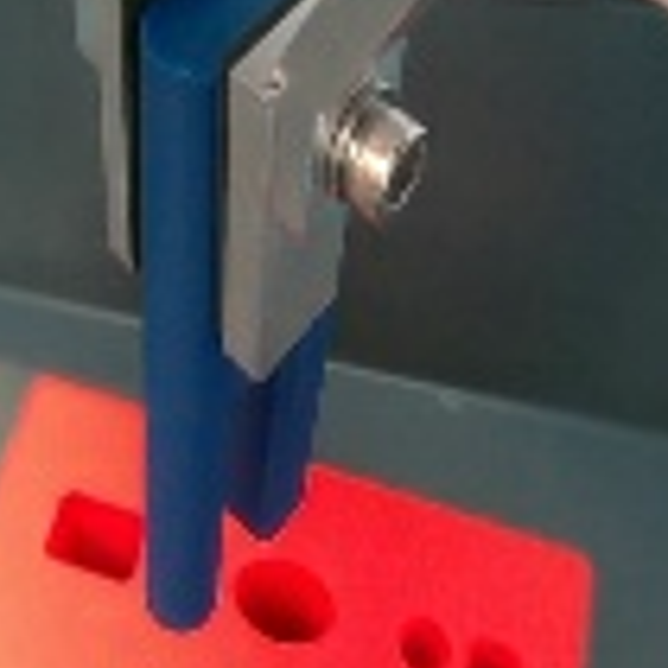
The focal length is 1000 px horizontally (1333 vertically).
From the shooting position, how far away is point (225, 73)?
12.3cm

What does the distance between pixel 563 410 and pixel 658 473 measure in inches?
1.82

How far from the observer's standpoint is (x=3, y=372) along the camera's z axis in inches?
18.25

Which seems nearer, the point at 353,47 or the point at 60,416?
the point at 353,47

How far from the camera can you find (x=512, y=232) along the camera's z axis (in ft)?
1.473

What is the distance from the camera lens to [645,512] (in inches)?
18.33

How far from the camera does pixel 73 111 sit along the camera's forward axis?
0.436 meters

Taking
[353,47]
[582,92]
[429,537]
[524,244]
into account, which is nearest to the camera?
[353,47]

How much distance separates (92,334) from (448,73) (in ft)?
0.623

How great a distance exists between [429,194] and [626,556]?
147 millimetres

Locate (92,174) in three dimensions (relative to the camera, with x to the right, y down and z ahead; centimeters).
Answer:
(-11.1, -5.5, 45.1)

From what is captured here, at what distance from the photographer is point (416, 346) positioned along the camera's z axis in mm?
479

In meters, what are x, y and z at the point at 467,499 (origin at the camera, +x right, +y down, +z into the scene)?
(0.059, 0.056, 0.459)

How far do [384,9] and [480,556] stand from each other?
0.298 meters

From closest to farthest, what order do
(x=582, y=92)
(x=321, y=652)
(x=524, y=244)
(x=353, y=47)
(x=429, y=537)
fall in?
(x=353, y=47), (x=321, y=652), (x=429, y=537), (x=582, y=92), (x=524, y=244)

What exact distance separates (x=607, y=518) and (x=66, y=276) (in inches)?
10.47

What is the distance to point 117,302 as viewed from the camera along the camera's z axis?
0.485m

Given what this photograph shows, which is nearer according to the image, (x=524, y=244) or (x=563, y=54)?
(x=563, y=54)

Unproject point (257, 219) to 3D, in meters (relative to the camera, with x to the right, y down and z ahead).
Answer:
(-0.010, -0.011, 0.126)

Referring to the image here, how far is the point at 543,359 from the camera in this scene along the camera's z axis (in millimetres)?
474

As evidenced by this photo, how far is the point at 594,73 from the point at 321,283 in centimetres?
29.9

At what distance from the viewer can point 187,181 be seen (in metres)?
0.129

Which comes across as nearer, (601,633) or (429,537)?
(429,537)
